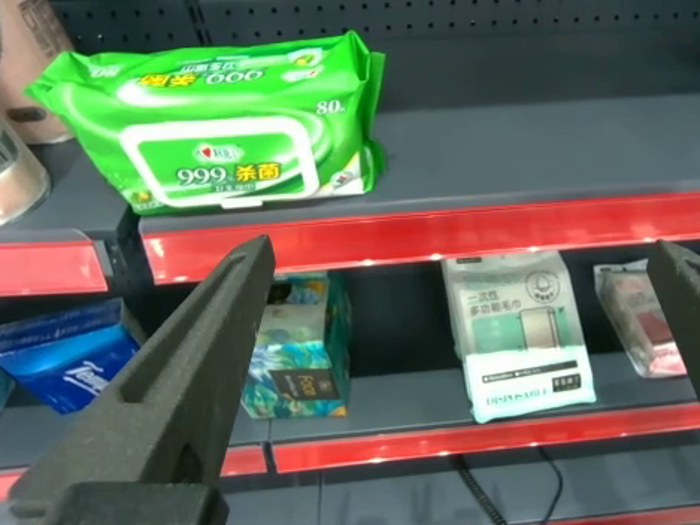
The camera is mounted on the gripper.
(1) Let me know whether the green wipes pack exceeds 5 cm in width. Return JSON.
Solution: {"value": true}
(2) I'd like the real length of the green wipes pack, please. Answer in cm. Return JSON.
Solution: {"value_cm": 19.1}
(3) Give the depth of the green wipes pack relative to the camera. Answer in cm. Return JSON.
Solution: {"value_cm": 30.0}
